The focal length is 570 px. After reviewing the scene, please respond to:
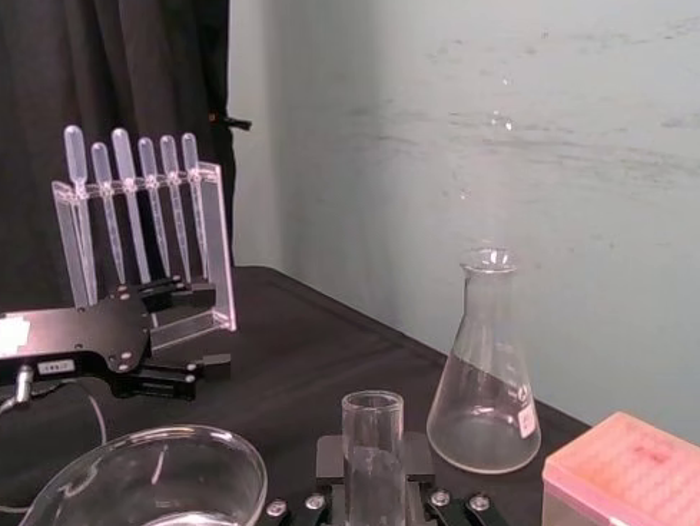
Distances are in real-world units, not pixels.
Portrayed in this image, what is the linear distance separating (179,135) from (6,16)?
1.460 ft

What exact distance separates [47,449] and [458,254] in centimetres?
65.7

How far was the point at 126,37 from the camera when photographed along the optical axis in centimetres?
85.1

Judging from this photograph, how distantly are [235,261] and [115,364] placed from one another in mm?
1364

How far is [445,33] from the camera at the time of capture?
83.9cm

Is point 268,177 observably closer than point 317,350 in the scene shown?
No

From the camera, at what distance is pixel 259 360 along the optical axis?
592mm

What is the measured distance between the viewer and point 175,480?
0.919 feet

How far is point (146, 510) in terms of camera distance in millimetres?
278

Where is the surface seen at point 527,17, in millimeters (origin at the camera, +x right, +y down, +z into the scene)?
(229, -317, 723)

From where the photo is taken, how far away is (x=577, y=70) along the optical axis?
68.6cm

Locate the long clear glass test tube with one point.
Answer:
[374,452]

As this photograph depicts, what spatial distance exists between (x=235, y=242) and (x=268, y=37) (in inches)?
24.91

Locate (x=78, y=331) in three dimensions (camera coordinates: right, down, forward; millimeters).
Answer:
(-183, 46, 374)

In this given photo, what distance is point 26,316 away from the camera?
375 mm

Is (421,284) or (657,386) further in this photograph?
(421,284)

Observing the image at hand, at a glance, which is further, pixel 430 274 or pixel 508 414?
pixel 430 274

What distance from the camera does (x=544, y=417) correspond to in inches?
18.46
